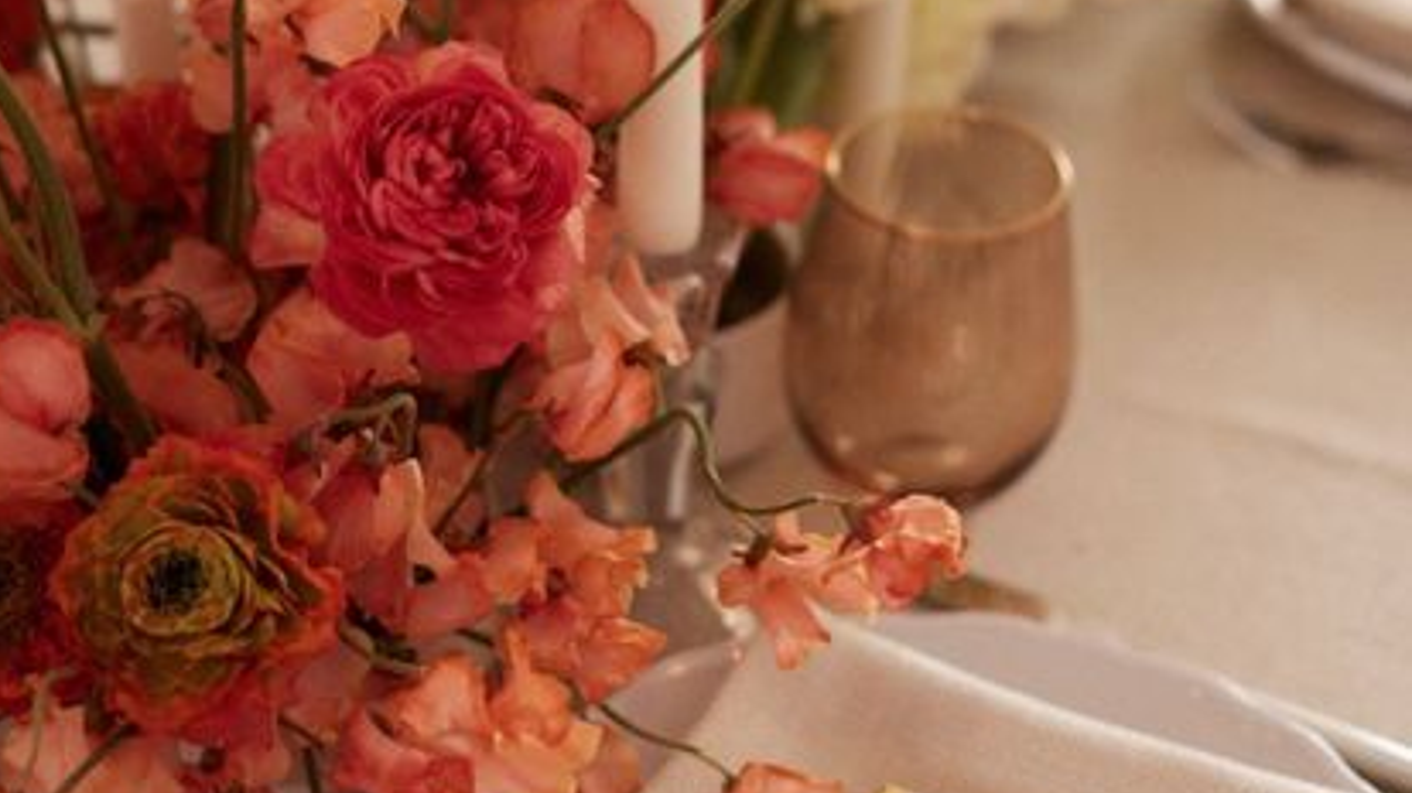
<question>Give me the range from the camera to the spot at pixel (1099, 49).</question>
<answer>The depth is 1.343 m.</answer>
<question>Which lies at a shorter distance from the camera: the spot at pixel (1338, 42) or the red ranunculus flower @ (439, 203)?</question>
<answer>Closer: the red ranunculus flower @ (439, 203)</answer>
<question>Can you tell how far the spot at pixel (1410, 346) is from the camera?</question>
<answer>1.196 m from the camera.</answer>
<question>What's the distance to the spot at pixel (394, 647) from the camera position?</question>
<answer>The spot at pixel (394, 647) sits about 0.904 m away.</answer>
